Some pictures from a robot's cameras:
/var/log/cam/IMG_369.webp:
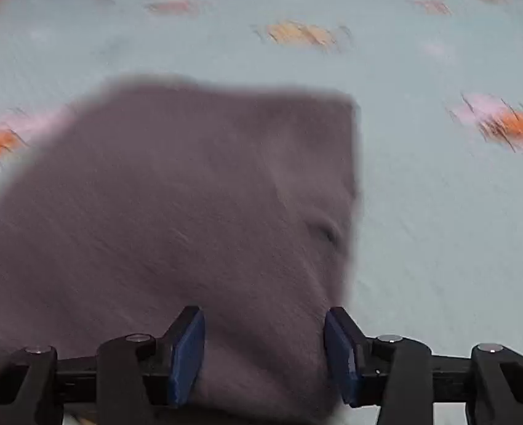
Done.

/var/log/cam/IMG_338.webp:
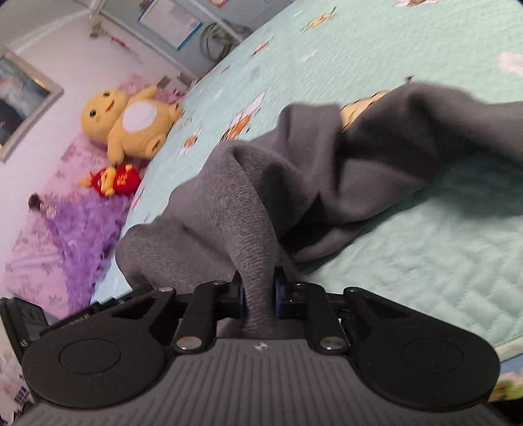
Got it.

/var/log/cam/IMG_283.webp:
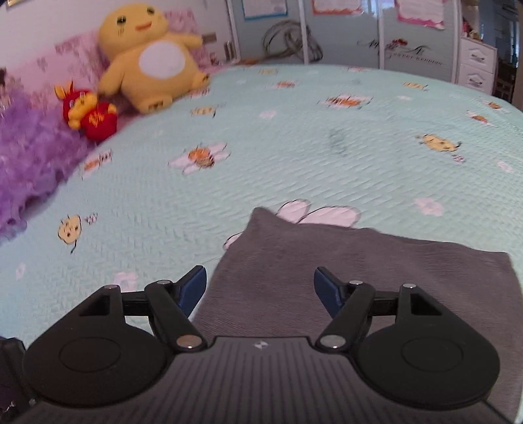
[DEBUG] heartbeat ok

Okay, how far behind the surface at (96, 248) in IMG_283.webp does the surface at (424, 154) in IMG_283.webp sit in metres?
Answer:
0.067 meters
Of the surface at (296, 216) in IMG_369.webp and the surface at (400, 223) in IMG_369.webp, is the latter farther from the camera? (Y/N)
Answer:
Y
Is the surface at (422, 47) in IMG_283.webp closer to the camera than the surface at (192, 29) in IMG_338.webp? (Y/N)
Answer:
Y
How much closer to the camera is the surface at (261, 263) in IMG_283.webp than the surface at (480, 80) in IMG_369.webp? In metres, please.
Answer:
0.198 meters
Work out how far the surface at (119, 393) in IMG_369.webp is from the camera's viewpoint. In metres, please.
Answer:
0.073 meters
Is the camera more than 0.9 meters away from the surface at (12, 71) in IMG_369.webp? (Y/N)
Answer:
N
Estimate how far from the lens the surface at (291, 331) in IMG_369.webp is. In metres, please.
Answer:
0.134 meters
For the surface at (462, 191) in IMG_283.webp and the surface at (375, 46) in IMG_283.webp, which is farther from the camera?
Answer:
The surface at (375, 46) in IMG_283.webp
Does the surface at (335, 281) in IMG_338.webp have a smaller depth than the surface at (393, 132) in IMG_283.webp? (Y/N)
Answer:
Y
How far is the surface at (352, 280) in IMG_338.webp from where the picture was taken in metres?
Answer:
0.175 meters
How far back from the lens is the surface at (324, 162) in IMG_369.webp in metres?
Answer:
0.216 meters
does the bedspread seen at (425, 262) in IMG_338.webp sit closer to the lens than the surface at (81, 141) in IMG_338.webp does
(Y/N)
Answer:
Y
